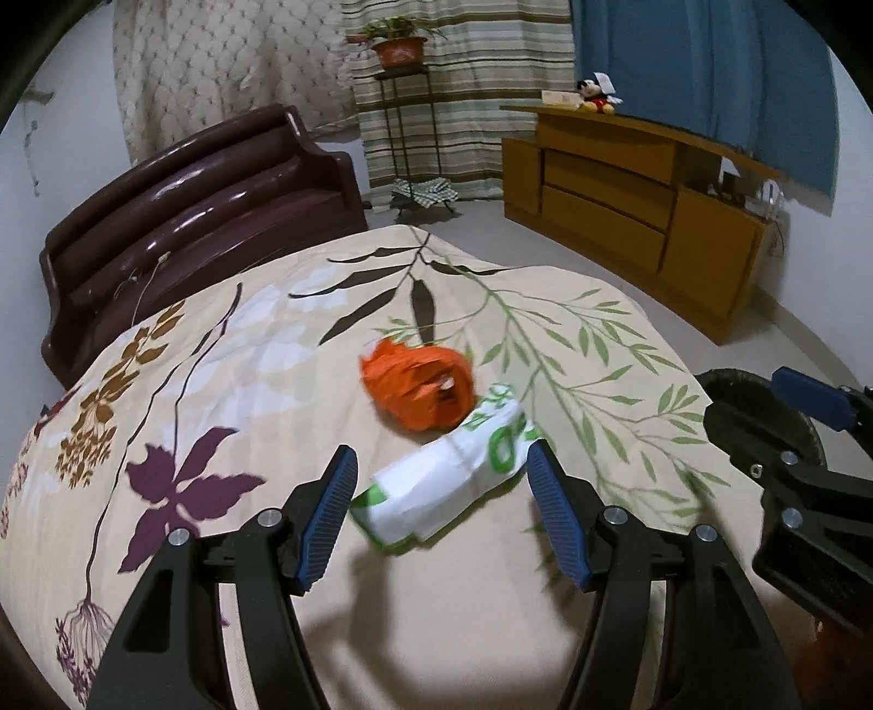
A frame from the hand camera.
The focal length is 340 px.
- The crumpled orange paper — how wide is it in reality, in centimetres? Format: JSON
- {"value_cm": 5.4}
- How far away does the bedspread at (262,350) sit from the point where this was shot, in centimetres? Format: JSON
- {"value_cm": 22.3}
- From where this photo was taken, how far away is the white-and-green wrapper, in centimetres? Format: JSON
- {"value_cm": 11.9}
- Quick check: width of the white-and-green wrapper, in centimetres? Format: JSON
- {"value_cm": 3.1}
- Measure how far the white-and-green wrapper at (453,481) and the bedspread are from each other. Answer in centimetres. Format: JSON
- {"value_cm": 18.1}
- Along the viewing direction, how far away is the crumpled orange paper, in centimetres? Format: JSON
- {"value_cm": 14.7}
